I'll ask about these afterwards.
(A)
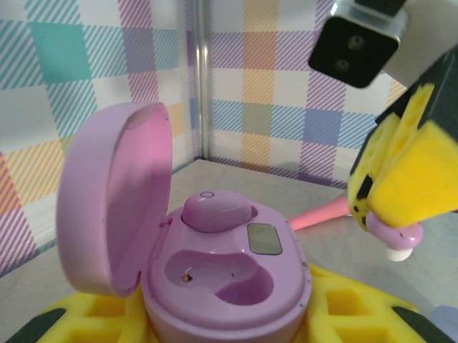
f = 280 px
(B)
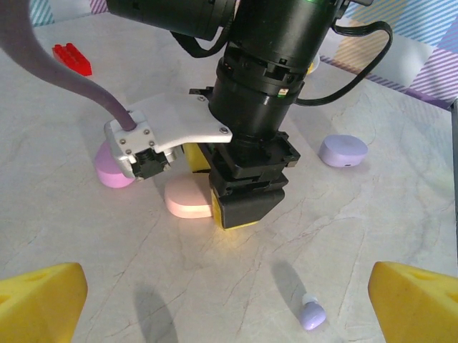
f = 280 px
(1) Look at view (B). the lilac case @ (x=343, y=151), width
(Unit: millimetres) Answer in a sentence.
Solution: Edge to edge, the lilac case @ (x=343, y=151) spans 42 mm.
